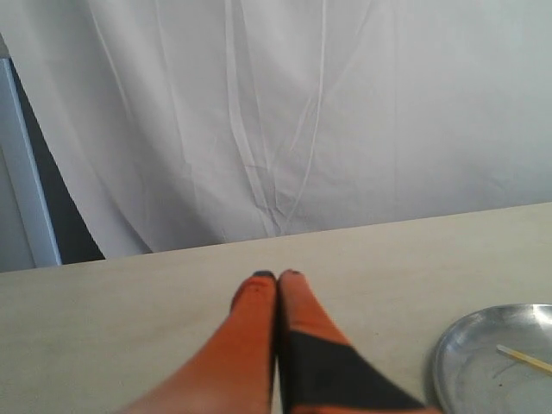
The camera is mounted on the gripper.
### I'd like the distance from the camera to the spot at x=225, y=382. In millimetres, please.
66

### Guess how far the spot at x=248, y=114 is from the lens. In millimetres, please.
755

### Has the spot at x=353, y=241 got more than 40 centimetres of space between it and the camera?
Yes.

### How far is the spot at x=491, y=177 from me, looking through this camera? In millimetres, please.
907

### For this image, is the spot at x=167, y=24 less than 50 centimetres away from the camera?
No.

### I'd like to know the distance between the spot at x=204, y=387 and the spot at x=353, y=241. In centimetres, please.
61.2

